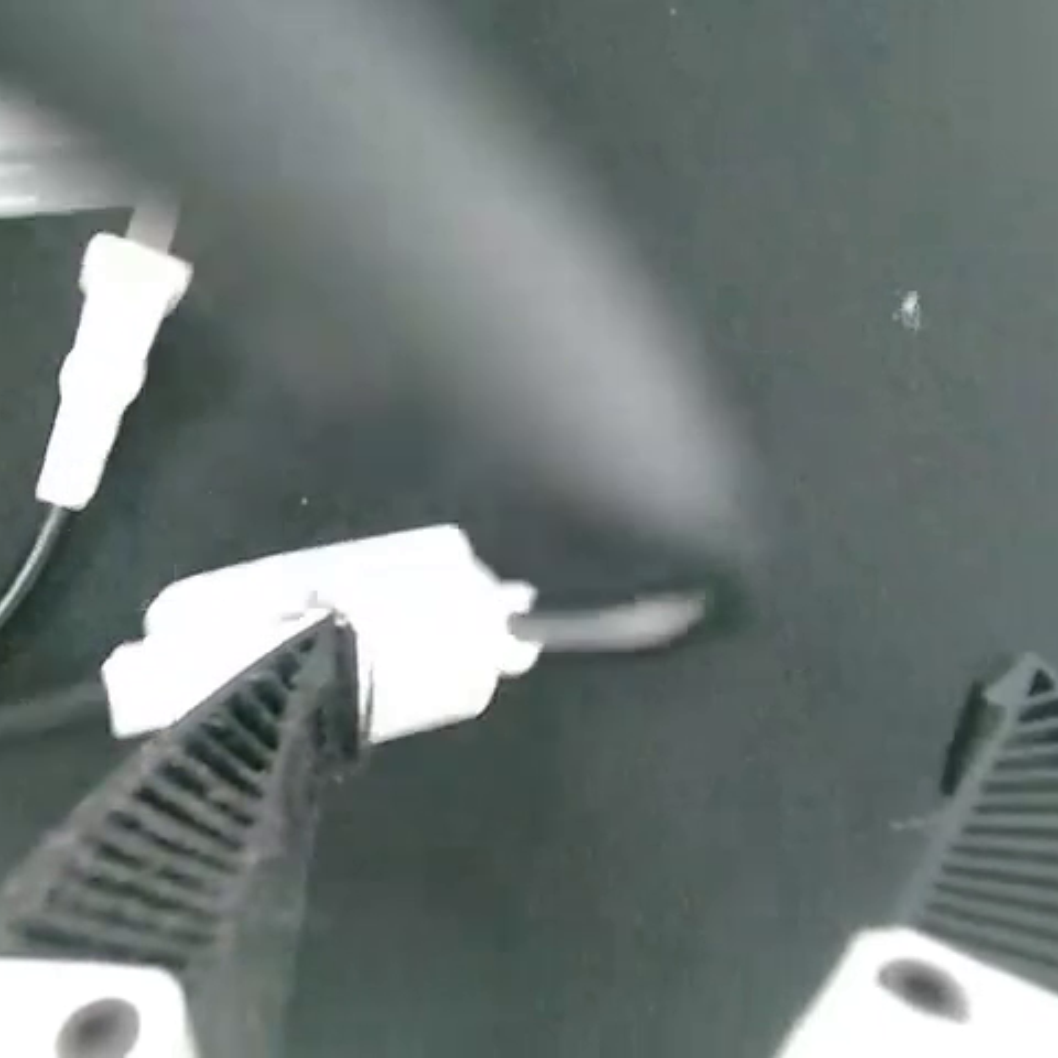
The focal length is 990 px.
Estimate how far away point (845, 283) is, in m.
0.219
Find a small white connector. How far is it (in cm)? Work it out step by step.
Pixel: (109, 364)
Edge pixels: (35, 491), (147, 244)
Size in the image = sqrt((147 - 35)**2 + (491 - 244)**2) = 271 px
True size ~ 4.4 cm
Distance from the camera = focal length * true size / size in the image = 990 * 4.4 / 271 = 16.1 cm
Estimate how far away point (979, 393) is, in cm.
22.9
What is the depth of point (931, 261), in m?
0.229
